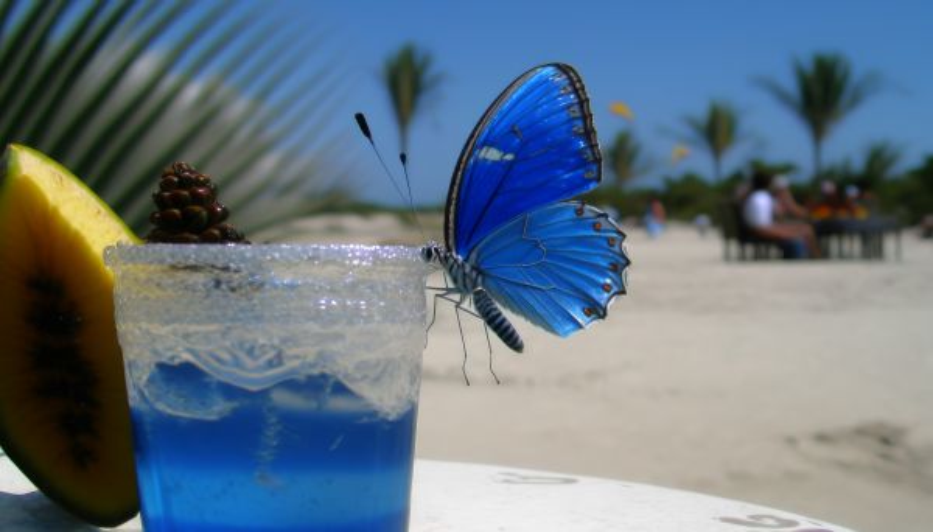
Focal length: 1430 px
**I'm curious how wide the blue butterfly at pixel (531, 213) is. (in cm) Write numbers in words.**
six centimetres

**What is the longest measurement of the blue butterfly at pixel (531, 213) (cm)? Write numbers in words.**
nine centimetres

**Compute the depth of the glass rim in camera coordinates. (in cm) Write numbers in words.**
thirty-five centimetres

